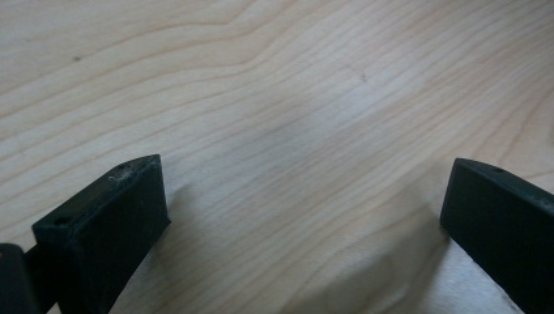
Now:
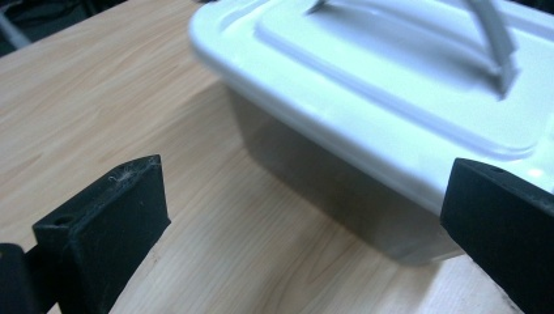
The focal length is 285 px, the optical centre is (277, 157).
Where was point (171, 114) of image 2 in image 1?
out of view
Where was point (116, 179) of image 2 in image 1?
on the gripper
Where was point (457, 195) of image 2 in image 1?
on the gripper
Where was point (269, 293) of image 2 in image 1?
[537, 98]
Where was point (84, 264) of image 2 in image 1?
on the gripper
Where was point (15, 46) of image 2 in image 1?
out of view
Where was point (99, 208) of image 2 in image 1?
on the gripper
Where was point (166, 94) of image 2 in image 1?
out of view
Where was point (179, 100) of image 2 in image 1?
out of view
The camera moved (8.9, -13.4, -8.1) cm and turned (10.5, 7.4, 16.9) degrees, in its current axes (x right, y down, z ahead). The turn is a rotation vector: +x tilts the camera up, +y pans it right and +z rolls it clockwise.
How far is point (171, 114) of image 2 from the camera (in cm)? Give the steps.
In image 1: out of view, so can't triangulate
Estimated depth ≈ 31.7 cm
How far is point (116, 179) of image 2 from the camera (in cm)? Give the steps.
In image 1: it moves with the camera, so can't triangulate
Estimated depth ≈ 7.0 cm
